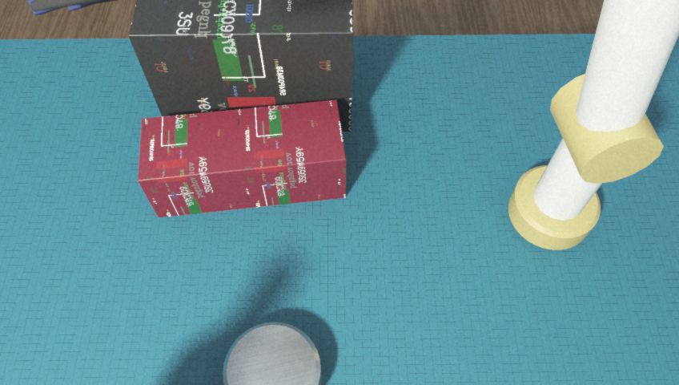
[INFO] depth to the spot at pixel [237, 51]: 56.7 cm
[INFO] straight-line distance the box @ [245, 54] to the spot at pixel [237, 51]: 0.8 cm
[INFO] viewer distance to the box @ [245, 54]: 57.0 cm
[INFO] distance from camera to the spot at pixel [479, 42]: 75.2 cm
